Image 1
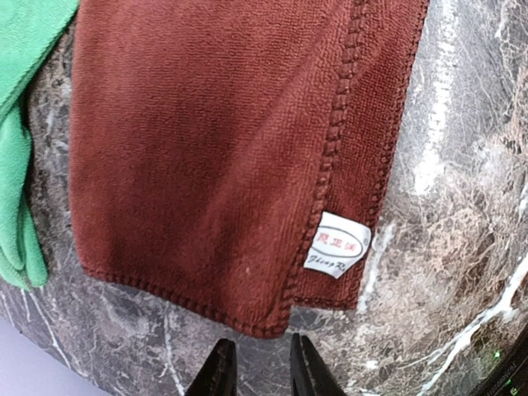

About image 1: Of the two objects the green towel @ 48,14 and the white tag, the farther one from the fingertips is the green towel.
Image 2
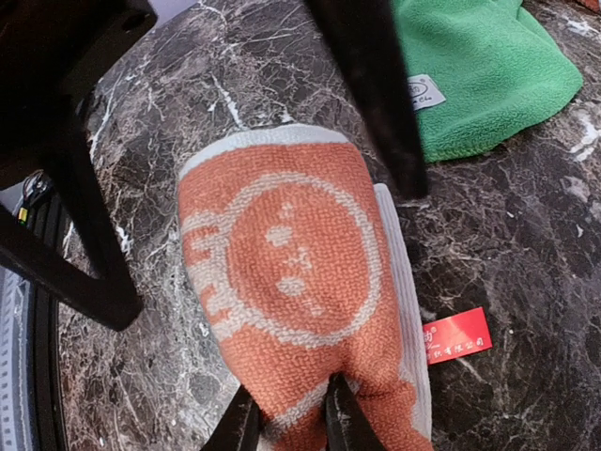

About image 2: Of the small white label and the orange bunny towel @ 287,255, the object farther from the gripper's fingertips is the small white label.
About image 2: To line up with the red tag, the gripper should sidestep right.
